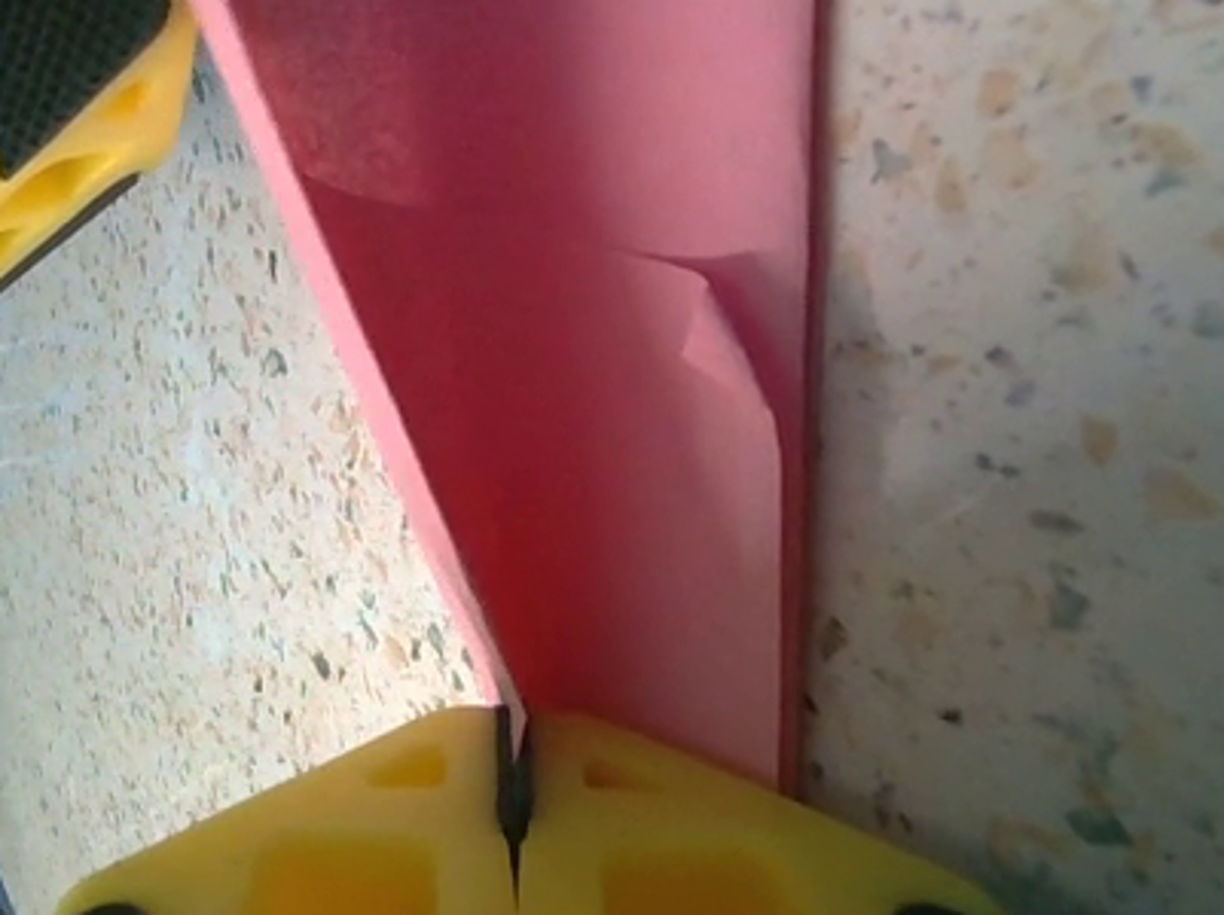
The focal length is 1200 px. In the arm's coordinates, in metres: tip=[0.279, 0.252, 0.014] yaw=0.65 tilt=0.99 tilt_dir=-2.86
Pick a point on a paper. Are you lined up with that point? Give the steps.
Paper: pixel (563, 47)
Where the gripper would land, going straight down: (605, 744)
Offset right in the picture ≈ 0.006 m (measured in the arm's xy plane; from this camera angle, the point appears left of the landing spot)
Offset up in the picture ≈ 0.054 m
Picture right, in the arm's axes = (cos(yaw), sin(yaw)) = (cos(0.65), sin(0.65)) = (0.796, 0.605)
Picture up, in the arm's axes = (-sin(yaw), cos(yaw)) = (-0.605, 0.796)
Move = offset right × picture right + offset up × picture up = 0.006 × (0.796, 0.605) + 0.054 × (-0.605, 0.796) = (-0.028, 0.047) m
Target = tip + move = (0.279, 0.252) + (-0.028, 0.047) = (0.251, 0.299) m
Distance to move = √((-0.028)² + 0.047²) = 0.055 m
Lined up (within 0.02 m)? 0.055 ≥ 0.02, so no
